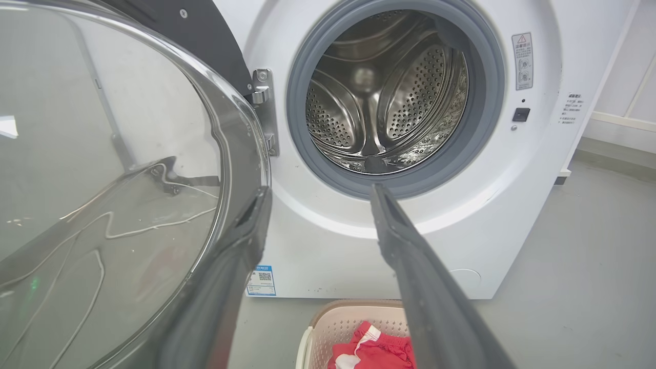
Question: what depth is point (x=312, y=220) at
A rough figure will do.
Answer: 49 cm

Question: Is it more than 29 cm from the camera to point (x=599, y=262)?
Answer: Yes

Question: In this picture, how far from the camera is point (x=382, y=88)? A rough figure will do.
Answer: 74 cm

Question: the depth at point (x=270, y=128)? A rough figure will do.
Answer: 42 cm

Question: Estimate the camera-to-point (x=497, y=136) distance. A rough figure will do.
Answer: 42 cm

